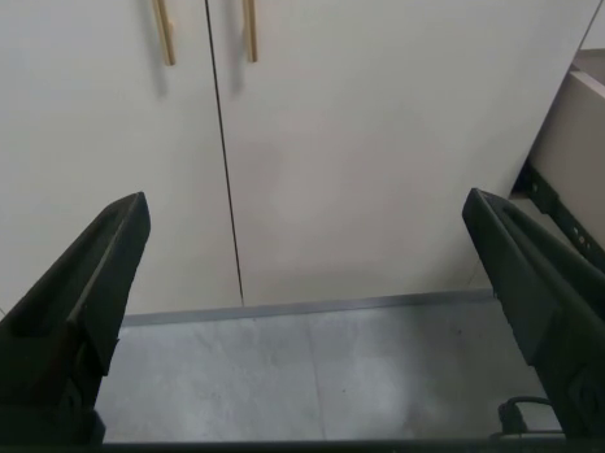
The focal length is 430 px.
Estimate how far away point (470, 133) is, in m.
0.536
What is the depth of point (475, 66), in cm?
47.3
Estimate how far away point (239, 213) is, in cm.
58.8
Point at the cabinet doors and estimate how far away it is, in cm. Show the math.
Location: (384, 129)
Edge pixels: (226, 145), (530, 145)
Size in the image = 530 - 226 = 304 px
Real size ~ 40.1 cm
Distance from the camera = focal length * real size / size in the image = 430 * 40.1 / 304 = 56.7 cm
